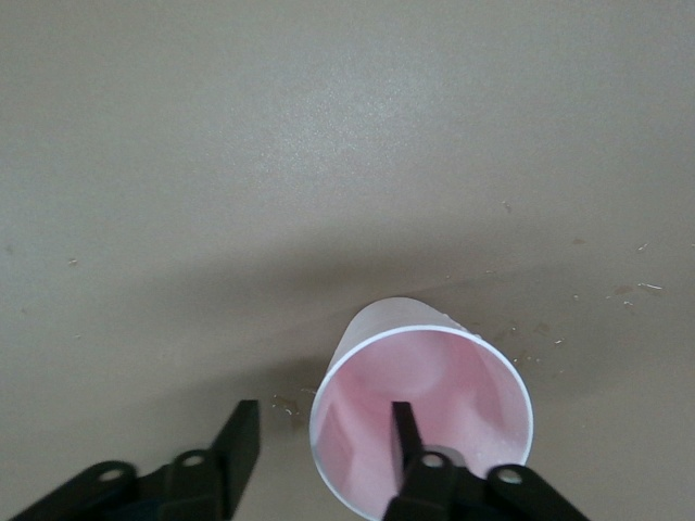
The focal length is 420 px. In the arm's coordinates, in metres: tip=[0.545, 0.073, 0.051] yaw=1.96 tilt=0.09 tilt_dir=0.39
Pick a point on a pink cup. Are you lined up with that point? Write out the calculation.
Pink cup: at (402, 352)
Where the gripper would land: (324, 424)
Offset right in the image ≈ 0.038 m
Offset up in the image ≈ 0.005 m
Image right, in the arm's axes = (cos(yaw), sin(yaw)) = (cos(1.96), sin(1.96)) = (-0.379, 0.925)
Image up, in the arm's axes = (-sin(yaw), cos(yaw)) = (-0.925, -0.379)
Move = offset right × image right + offset up × image up = 0.038 × (-0.379, 0.925) + 0.005 × (-0.925, -0.379) = (-0.019, 0.033) m
New position = tip + move = (0.545, 0.073) + (-0.019, 0.033) = (0.526, 0.106) m
Distance to move = √((-0.019)² + 0.033²) = 0.038 m
Lined up (within 0.02 m)? 0.038 ≥ 0.02, so no
